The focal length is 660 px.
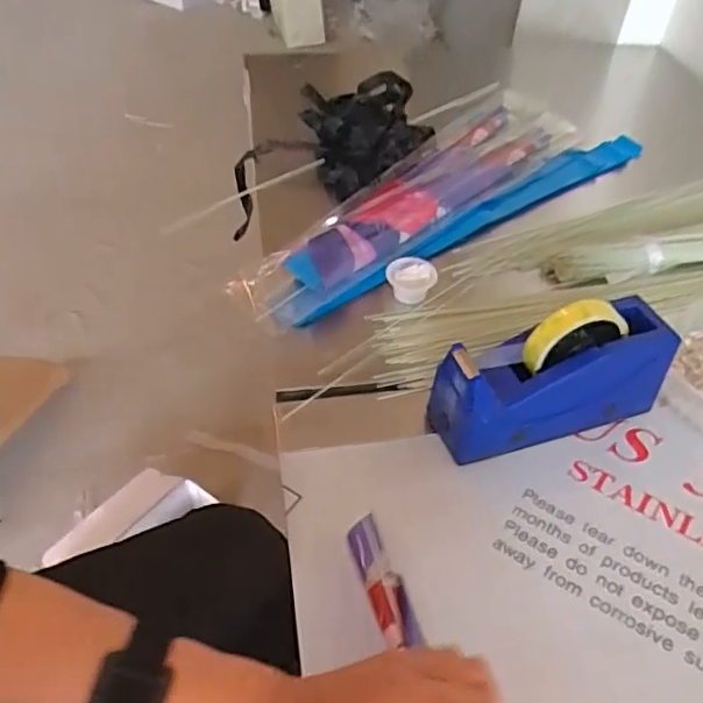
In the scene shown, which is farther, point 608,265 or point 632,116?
point 632,116

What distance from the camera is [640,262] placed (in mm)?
755

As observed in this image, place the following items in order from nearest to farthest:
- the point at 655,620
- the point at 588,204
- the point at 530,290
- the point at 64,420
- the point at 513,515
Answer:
the point at 655,620, the point at 513,515, the point at 530,290, the point at 588,204, the point at 64,420

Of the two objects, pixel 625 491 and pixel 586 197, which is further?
pixel 586 197

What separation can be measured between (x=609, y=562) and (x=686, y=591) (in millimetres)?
57

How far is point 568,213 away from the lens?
34.90 inches

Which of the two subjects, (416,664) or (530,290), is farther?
(530,290)

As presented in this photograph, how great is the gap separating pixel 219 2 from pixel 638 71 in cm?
186.9

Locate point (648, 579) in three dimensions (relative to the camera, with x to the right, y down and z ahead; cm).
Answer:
(22.8, 17.4, 50.9)

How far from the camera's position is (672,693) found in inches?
17.79

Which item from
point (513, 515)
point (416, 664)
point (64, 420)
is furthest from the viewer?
point (64, 420)

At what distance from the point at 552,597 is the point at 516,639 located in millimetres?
46

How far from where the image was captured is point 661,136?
128.6 centimetres

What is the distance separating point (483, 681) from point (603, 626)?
19.6cm

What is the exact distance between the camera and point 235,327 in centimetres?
129.6

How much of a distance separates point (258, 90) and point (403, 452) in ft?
2.949

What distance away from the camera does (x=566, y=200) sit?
887mm

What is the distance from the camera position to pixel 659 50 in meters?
1.228

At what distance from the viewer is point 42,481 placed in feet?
3.537

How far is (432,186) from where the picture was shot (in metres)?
0.829

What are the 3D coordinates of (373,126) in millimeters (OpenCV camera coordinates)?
(29, -302, 891)

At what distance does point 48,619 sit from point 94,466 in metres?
0.810

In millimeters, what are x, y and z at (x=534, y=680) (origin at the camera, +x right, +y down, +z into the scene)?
(125, 225, 455)
